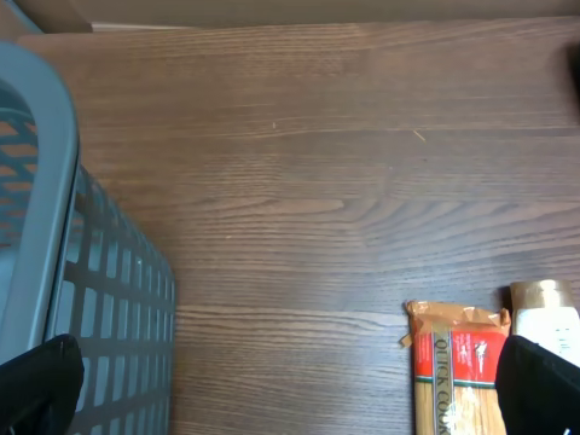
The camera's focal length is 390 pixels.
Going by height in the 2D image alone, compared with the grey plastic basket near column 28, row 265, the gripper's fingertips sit lower.
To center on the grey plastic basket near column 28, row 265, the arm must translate left.
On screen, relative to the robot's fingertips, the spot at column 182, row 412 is lower.
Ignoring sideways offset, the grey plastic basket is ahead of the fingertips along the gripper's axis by 5cm.
